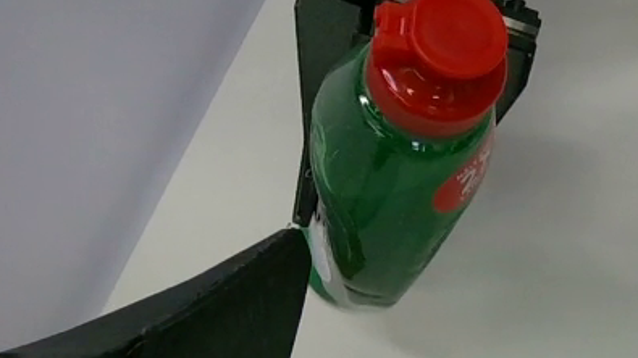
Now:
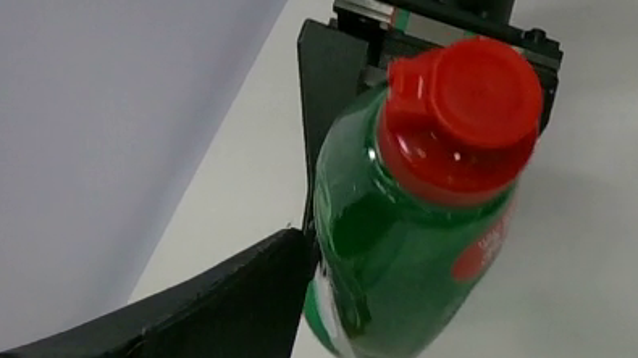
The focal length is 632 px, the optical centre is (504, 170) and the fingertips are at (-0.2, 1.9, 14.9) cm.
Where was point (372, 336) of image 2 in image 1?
[363, 272]
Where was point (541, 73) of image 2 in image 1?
[521, 38]
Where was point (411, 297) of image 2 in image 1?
[398, 228]
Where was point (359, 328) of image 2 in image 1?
[351, 262]
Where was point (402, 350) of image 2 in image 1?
[391, 285]
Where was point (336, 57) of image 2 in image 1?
[331, 20]
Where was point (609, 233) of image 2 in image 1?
[588, 199]
